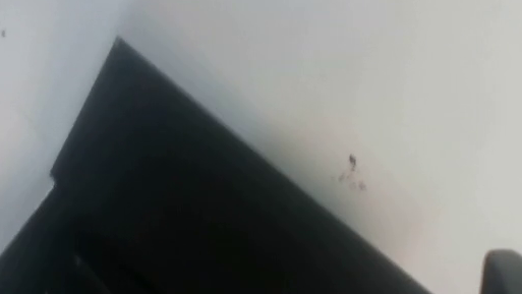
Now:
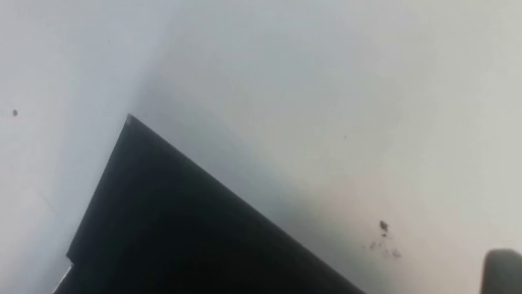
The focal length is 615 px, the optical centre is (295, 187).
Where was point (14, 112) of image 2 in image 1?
[3, 32]
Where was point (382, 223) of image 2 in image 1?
[351, 157]
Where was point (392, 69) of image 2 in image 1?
[368, 15]
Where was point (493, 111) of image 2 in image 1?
[457, 60]
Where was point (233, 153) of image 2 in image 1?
[214, 86]
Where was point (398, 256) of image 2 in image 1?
[364, 189]
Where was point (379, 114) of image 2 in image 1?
[353, 57]
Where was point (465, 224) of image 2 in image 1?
[426, 162]
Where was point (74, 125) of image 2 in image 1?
[59, 51]
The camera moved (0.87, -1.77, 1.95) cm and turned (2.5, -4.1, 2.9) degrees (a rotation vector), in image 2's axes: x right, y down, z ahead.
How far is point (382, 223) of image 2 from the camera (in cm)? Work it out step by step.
In image 1: (351, 157)
Lens distortion: small
With the camera's turn undone = (351, 157) rotated by (-2.5, 4.1, -2.9) degrees = (395, 180)
Shift in y = 180 - 223 = -43 px
Pixels from centre = 180 - 187 = -7 px
Depth = (focal length × move down - pixels from centre × move ahead) / shift = (615 × (-1.77) - (-7) × 1.95) / (-43) = (-1088.55 - (-13.65)) / (-43) = -1074.9 / (-43) = 25.0 cm
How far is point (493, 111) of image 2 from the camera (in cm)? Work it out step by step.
In image 1: (457, 60)
Lens distortion: small
With the camera's turn undone = (457, 60) rotated by (-2.5, 4.1, -2.9) degrees = (497, 76)
Shift in y = 76 - 111 = -35 px
Pixels from centre = 76 - 187 = -111 px
Depth = (focal length × move down - pixels from centre × move ahead) / shift = (615 × (-1.77) - (-111) × 1.95) / (-35) = (-1088.55 - (-216.45)) / (-35) = -872.1 / (-35) = 24.9 cm
